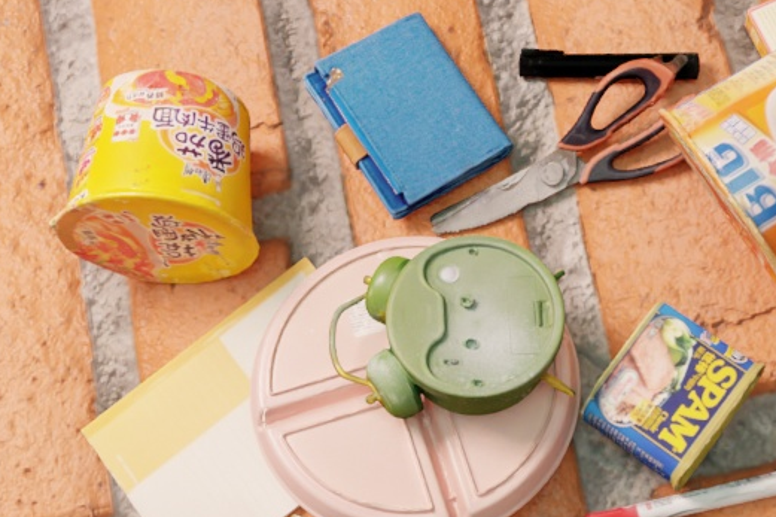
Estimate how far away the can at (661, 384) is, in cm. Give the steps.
Edge pixels: (710, 331), (623, 448)
Real span across the line of sight ~ 9.8 cm
Apparent span = sqrt((710 - 623)**2 + (448 - 331)**2) = 146 px
Focal length ~ 1370 px
Distance from the camera = focal length * real span / apparent span = 1370 * 9.8 / 146 = 92.0 cm
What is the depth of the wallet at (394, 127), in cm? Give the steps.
Edge pixels: (354, 43), (456, 187)
Real span across the line of sight ~ 12.9 cm
Apparent span = sqrt((456 - 354)**2 + (187 - 43)**2) = 176 px
Distance from the camera = focal length * real span / apparent span = 1370 * 12.9 / 176 = 100.4 cm
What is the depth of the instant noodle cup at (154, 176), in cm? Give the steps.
Edge pixels: (154, 69), (155, 282)
Real span across the line of sight ~ 15.0 cm
Apparent span = sqrt((155 - 154)**2 + (282 - 69)**2) = 213 px
Distance from the camera = focal length * real span / apparent span = 1370 * 15.0 / 213 = 96.5 cm
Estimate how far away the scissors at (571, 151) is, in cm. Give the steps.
Edge pixels: (432, 229), (698, 59)
Real span across the line of sight ~ 22.7 cm
Apparent span = sqrt((698 - 432)**2 + (229 - 59)**2) = 316 px
Distance from the camera = focal length * real span / apparent span = 1370 * 22.7 / 316 = 98.4 cm
